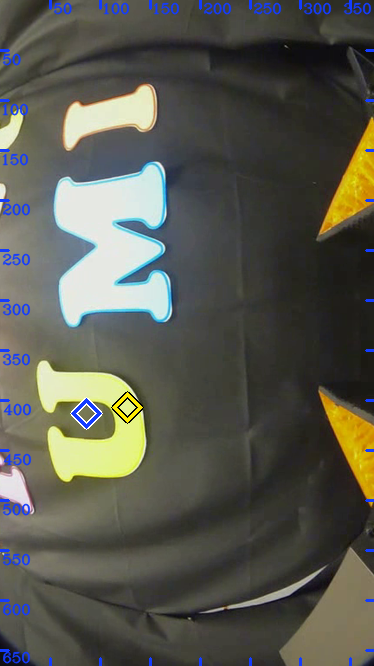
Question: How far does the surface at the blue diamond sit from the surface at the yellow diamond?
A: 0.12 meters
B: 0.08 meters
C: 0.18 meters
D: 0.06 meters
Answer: A

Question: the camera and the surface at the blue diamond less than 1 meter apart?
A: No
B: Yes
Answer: B

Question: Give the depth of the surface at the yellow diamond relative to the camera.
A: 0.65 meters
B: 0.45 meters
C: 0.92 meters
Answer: A

